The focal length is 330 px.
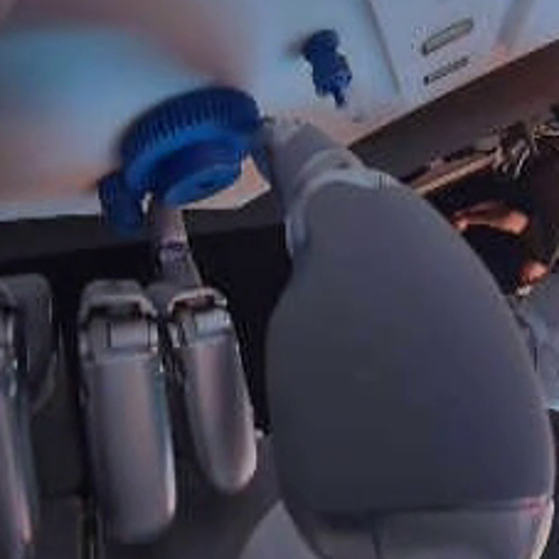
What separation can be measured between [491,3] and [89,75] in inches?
5.71

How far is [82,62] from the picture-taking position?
0.222 feet

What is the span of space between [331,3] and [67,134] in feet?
0.306

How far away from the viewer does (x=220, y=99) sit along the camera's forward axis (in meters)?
0.111

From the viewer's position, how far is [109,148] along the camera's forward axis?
0.115 m

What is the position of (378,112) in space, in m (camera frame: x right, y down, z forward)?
(0.065, -0.086, 0.198)

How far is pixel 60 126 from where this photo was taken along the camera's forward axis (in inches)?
3.44

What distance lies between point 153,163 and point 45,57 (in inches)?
2.43

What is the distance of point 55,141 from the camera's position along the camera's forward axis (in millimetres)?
93

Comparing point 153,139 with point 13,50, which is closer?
point 13,50

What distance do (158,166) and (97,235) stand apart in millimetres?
153

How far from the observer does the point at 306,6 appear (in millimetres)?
85

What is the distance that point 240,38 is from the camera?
3.47 inches

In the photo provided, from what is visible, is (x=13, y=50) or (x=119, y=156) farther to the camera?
(x=119, y=156)

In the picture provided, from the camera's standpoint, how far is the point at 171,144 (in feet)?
0.366

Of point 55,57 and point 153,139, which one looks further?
point 153,139

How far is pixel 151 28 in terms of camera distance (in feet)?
0.225

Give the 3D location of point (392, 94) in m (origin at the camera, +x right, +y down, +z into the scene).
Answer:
(0.068, -0.087, 0.178)

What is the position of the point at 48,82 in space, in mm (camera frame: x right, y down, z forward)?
(-61, -41, 67)

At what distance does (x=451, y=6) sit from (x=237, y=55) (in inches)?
3.06

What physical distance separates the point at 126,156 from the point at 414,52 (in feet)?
0.404

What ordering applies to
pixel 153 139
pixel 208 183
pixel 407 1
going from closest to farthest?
pixel 407 1 → pixel 153 139 → pixel 208 183

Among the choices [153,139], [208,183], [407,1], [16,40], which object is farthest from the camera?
[208,183]
